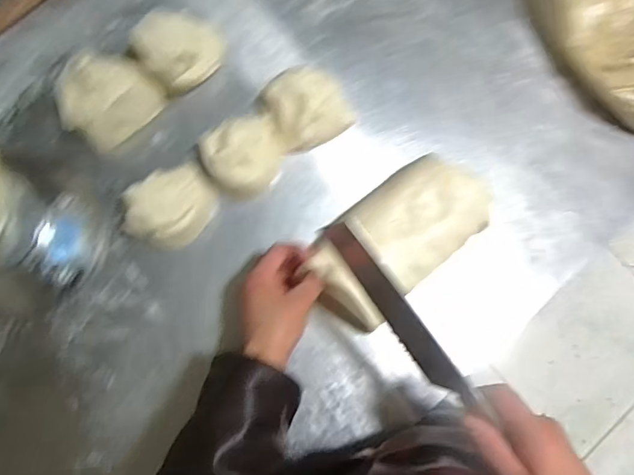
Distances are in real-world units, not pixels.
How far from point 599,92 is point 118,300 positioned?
0.609 metres

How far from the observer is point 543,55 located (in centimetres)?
60.4

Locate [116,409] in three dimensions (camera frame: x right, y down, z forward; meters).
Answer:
(-0.218, 0.187, 0.528)

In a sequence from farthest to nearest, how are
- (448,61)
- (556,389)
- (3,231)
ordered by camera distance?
(556,389), (448,61), (3,231)

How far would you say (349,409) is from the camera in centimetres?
53.9

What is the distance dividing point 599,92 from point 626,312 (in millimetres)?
961

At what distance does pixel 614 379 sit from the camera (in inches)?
51.69

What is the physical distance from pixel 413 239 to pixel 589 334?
1048mm

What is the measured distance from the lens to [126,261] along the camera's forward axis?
544 mm

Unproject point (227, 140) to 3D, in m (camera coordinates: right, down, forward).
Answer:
(-0.097, -0.106, 0.531)

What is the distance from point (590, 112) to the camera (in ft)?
1.969

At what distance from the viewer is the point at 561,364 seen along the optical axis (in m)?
1.290

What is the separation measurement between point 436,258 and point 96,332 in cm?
38.1

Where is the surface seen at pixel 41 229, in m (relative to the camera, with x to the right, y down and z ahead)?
(-0.289, -0.008, 0.508)

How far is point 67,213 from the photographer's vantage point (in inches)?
20.74

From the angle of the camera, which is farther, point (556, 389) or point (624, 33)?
point (556, 389)

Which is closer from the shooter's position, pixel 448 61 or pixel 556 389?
pixel 448 61

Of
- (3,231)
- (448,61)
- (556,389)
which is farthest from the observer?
(556,389)

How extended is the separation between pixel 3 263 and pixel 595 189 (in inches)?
26.57

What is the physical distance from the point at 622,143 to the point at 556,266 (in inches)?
6.71

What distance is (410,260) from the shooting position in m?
0.504

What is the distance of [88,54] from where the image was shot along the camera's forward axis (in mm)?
511

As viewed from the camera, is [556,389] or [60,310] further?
[556,389]
